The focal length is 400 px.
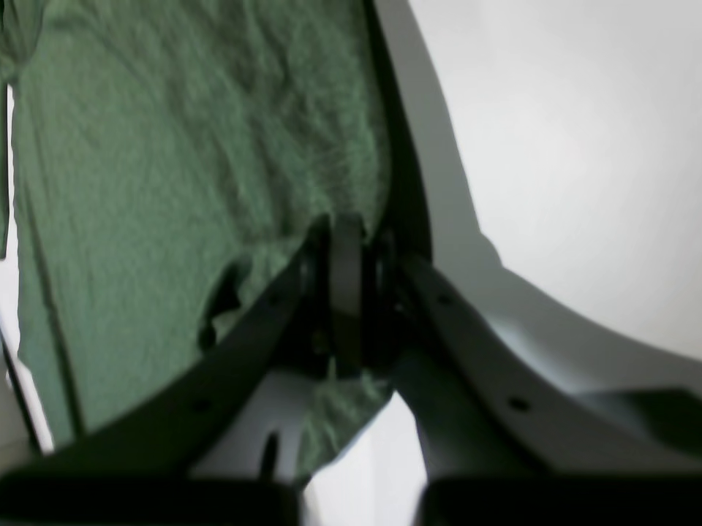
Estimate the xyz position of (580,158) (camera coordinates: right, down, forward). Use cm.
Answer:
(4.9, -2.2, 8.2)

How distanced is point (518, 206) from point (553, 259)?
1.5 centimetres

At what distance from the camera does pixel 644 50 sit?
0.230ft

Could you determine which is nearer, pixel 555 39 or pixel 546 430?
pixel 546 430

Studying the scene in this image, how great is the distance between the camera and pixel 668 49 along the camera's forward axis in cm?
6.7

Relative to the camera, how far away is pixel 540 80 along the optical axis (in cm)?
8.5

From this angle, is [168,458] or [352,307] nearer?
[168,458]

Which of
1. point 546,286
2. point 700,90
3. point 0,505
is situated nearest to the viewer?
point 0,505

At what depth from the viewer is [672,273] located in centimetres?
7.4

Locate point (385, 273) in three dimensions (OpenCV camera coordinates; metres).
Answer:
(0.009, 0.003, 0.099)

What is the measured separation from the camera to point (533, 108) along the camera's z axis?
0.087 m

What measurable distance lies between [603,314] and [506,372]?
3.8cm

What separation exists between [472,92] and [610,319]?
0.062 m

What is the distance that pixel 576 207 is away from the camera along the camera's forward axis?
0.084 meters

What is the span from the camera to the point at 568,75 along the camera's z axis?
80 mm

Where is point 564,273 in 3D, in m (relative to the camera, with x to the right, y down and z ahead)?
(0.049, 0.002, 0.088)

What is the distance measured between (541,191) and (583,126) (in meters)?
0.016

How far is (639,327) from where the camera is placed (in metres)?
0.080

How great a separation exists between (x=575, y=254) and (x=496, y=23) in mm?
56

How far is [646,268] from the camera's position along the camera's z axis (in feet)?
0.252

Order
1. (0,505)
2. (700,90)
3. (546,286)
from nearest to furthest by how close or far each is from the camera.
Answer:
(0,505)
(700,90)
(546,286)

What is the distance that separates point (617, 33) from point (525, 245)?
0.150 ft

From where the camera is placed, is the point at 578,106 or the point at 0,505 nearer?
the point at 0,505
